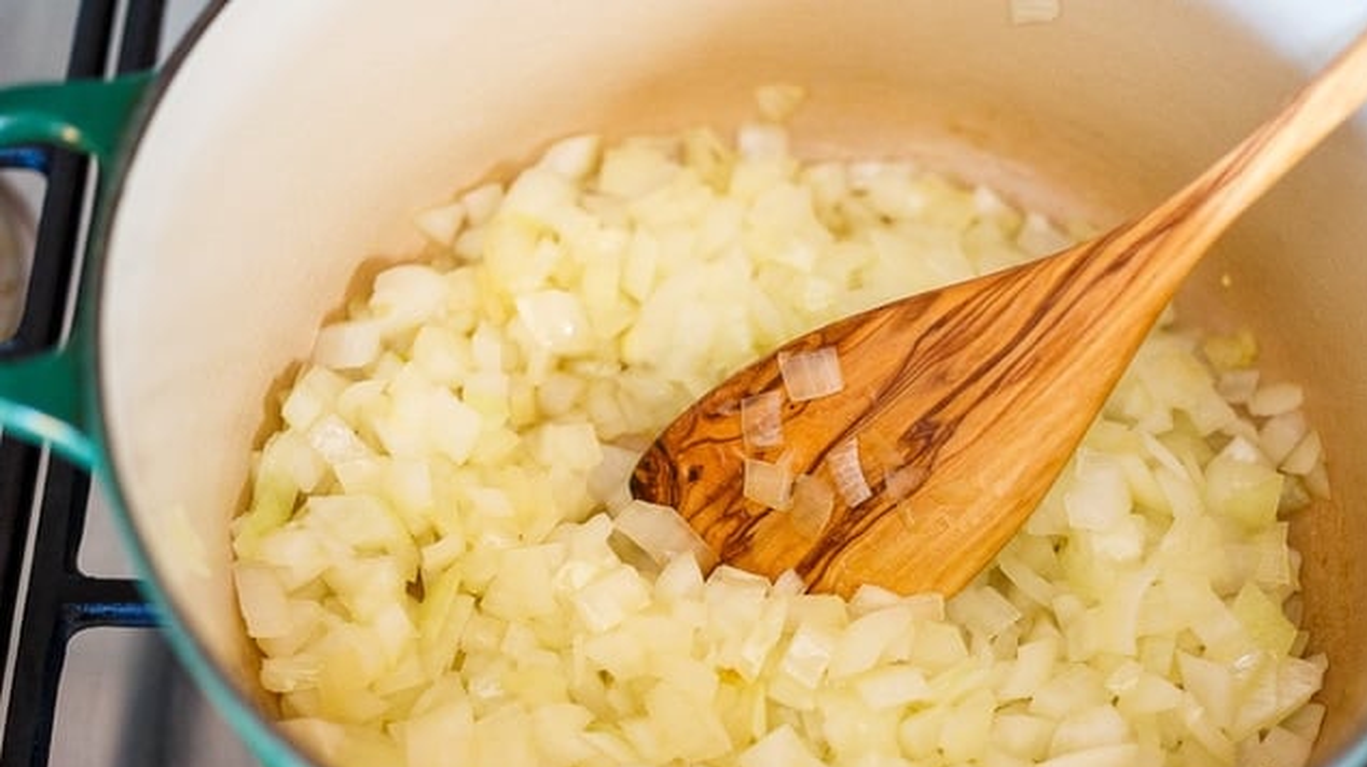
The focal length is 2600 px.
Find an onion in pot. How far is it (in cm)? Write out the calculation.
Location: (742, 679)
Edge pixels: (259, 455), (1312, 688)
Size in the image = sqrt((1312 - 259)^2 + (688 - 455)^2) = 1078 px
Physical size ≈ 19.4 cm
Depth = focal length * physical size / size in the image = 2600 * 19.4 / 1078 = 46.8 cm
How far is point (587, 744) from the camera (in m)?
0.447
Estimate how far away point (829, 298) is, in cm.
51.4
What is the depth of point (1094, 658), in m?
0.471
